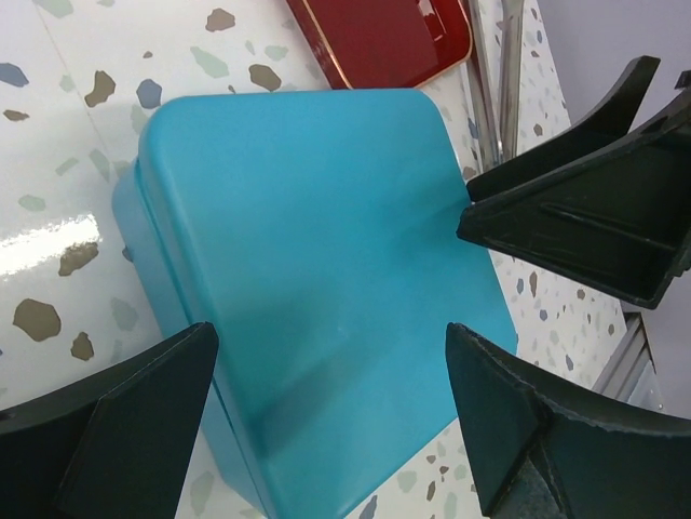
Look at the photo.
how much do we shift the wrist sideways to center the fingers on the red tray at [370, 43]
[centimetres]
Right: 2.4 centimeters.

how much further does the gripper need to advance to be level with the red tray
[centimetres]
24.6 centimeters.

